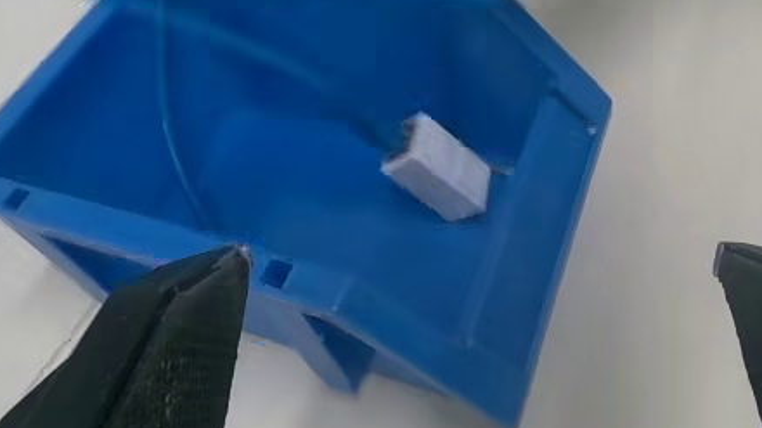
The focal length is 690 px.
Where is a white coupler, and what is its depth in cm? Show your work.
Position in the image: (437, 165)
Edges: (420, 200), (461, 144)
Apparent size = sqrt((461 - 420)^2 + (200 - 144)^2) = 69 px
True size: about 2.5 cm
Distance = focal length * true size / apparent size = 690 * 2.5 / 69 = 25.0 cm
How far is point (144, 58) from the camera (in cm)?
25.5
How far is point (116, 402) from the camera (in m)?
0.063
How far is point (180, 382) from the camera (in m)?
0.074
